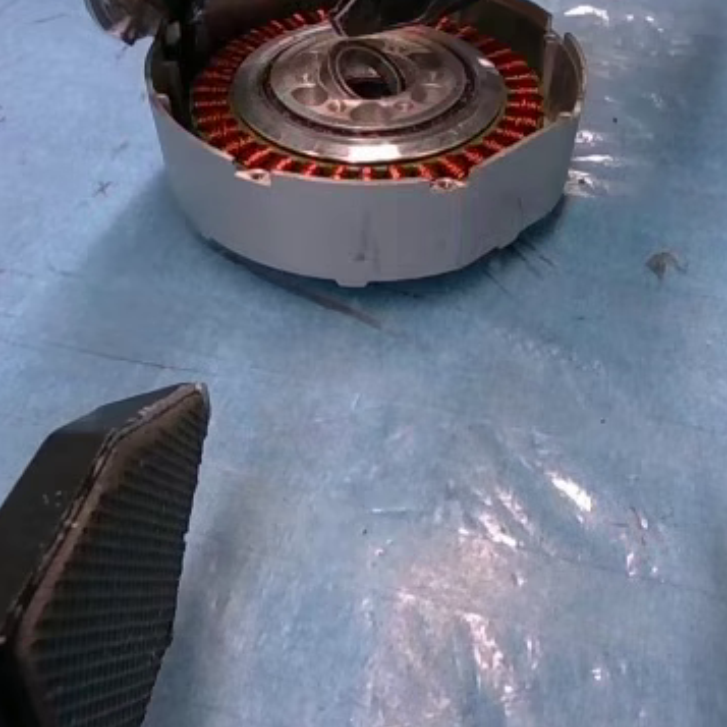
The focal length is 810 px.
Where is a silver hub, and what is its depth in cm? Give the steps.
Location: (402, 94)
Edge pixels: (233, 94), (506, 94)
Size in the image = 506 - 233 = 273 px
Real size ≈ 5.8 cm
Distance from the camera = focal length * real size / size in the image = 810 * 5.8 / 273 = 17.2 cm
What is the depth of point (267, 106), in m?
0.17
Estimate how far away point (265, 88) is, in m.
0.17
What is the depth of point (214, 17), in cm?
18.7
